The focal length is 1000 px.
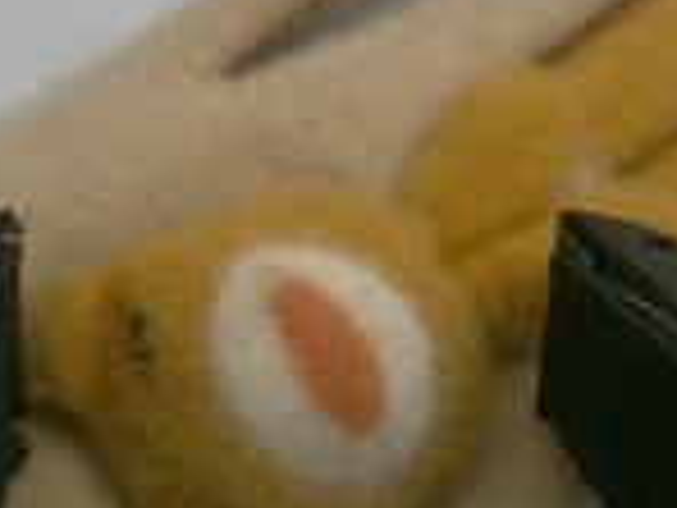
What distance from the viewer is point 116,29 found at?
154 millimetres

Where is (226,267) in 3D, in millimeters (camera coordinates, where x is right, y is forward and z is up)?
(-11, 99, -1)

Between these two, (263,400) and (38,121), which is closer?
(263,400)

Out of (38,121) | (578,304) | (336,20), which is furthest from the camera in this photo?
(336,20)

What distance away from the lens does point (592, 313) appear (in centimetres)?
8.7

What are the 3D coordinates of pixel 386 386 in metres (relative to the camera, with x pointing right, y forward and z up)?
(0.004, 0.095, -0.012)

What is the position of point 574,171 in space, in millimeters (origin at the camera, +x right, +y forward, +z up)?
(27, 124, 10)

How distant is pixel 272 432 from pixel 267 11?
63mm

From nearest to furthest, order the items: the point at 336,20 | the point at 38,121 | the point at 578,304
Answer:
the point at 578,304, the point at 38,121, the point at 336,20

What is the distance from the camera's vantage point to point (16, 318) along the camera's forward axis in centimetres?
8.8

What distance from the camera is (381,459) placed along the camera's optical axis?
0.10m

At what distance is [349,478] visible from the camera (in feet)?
0.31

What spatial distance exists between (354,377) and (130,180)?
0.04 metres

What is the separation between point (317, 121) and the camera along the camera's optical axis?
12.2cm

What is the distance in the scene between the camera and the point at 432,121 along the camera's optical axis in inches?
4.96

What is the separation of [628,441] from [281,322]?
0.03 meters

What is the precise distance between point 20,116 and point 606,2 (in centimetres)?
8.3

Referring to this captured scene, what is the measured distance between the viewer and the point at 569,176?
0.12 meters

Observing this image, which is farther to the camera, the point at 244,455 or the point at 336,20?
the point at 336,20

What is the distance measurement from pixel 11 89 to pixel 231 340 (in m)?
0.07

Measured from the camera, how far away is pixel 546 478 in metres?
0.11
